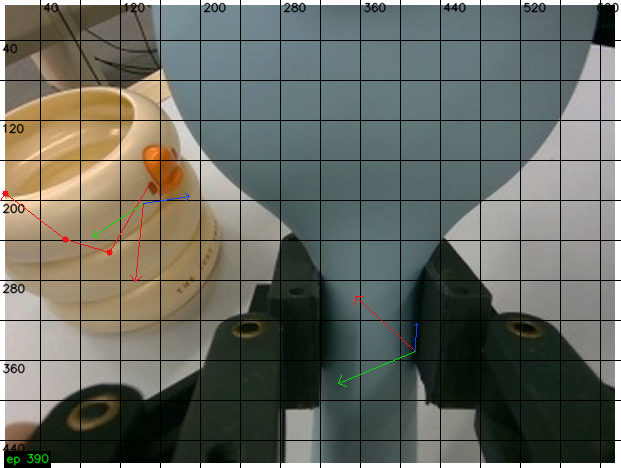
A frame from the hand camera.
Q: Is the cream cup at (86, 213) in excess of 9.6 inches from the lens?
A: no
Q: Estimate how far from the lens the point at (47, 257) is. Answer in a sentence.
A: The point at (47, 257) is at a depth of 7.1 inches.
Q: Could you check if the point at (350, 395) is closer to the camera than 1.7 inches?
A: no
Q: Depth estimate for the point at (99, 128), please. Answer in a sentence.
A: The distance from the camera to the point at (99, 128) is 9.1 inches.
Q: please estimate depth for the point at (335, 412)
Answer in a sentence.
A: The estimated depth of the point at (335, 412) from the camera is 3.4 inches.
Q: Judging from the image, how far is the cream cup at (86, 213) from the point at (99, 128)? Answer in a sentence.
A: Measured point to point, the cream cup at (86, 213) and the point at (99, 128) are 3.2 inches apart.
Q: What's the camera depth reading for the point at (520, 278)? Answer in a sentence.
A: The depth at the point at (520, 278) is 8.9 inches.
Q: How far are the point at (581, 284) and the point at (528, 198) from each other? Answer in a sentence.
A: As the crow flies, the point at (581, 284) to the point at (528, 198) is 2.6 inches.
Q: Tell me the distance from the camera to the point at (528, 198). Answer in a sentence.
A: The depth at the point at (528, 198) is 10.2 inches.
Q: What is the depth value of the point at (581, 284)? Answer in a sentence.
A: The depth at the point at (581, 284) is 8.6 inches.
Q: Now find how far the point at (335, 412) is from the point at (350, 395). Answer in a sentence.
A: Measured in 3D, the distance from the point at (350, 395) to the point at (335, 412) is 0.2 inches.
